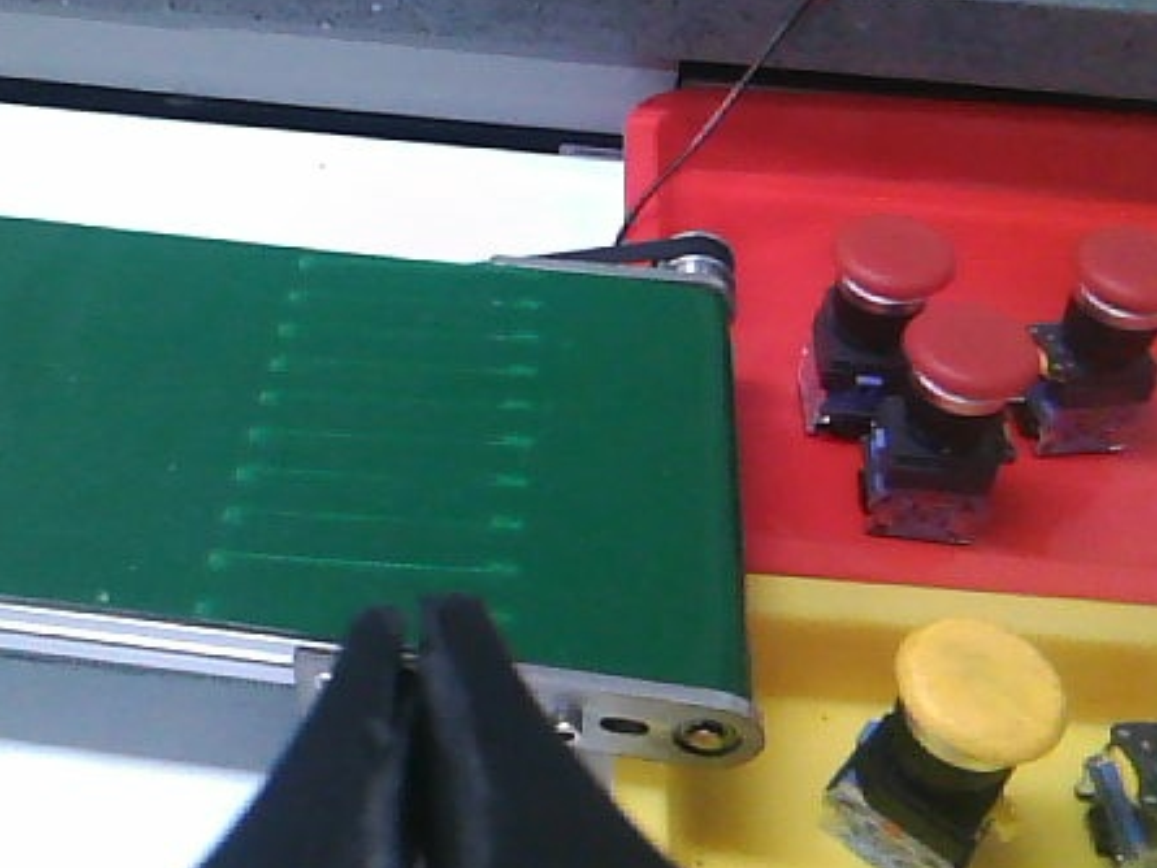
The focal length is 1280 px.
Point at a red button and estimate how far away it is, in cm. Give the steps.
Pixel: (900, 261)
Edges: (838, 258), (952, 258)
Apparent size = 952 - 838 = 114 px
True size ≈ 3.5 cm
Depth = focal length × true size / apparent size = 1280 × 3.5 / 114 = 39.3 cm
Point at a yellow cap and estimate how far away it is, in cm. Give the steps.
Pixel: (981, 697)
Edges: (957, 620), (1006, 768)
Apparent size = √((1006 - 957)² + (768 - 620)²) = 156 px
True size ≈ 3.5 cm
Depth = focal length × true size / apparent size = 1280 × 3.5 / 156 = 28.7 cm
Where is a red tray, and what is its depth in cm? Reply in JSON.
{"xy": [1137, 526], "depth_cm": 42.5}
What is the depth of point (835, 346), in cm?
43.3
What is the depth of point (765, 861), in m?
0.343
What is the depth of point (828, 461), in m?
0.446
